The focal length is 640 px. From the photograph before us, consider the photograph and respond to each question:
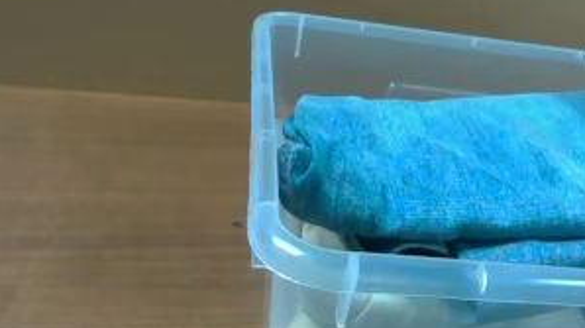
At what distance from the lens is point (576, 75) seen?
1.463ft

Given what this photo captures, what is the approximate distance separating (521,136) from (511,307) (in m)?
0.151

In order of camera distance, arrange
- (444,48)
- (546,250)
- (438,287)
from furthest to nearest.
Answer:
(444,48)
(546,250)
(438,287)

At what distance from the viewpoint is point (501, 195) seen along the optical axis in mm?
284

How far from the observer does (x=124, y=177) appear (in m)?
0.487

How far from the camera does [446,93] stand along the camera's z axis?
1.484ft

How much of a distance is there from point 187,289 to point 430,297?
0.209 meters

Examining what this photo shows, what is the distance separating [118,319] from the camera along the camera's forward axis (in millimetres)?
358

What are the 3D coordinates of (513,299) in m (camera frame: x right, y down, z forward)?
(0.072, 0.044, 0.204)

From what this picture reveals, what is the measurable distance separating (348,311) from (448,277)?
0.034 meters

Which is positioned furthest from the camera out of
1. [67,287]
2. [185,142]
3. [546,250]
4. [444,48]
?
[185,142]

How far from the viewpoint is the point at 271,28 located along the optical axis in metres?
0.409

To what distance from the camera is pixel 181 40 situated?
0.601 meters

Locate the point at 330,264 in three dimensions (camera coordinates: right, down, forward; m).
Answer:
(0.012, 0.032, 0.200)

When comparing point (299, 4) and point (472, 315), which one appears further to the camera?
point (299, 4)

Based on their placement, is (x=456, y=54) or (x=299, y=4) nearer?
(x=456, y=54)

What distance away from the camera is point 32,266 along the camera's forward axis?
38.9 centimetres

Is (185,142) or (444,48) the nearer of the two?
(444,48)

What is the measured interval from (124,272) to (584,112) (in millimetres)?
294

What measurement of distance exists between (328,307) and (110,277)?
8.35 inches

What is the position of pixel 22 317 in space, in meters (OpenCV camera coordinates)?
(-0.147, 0.084, 0.350)

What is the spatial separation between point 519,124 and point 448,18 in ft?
0.924

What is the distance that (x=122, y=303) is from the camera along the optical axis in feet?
1.213
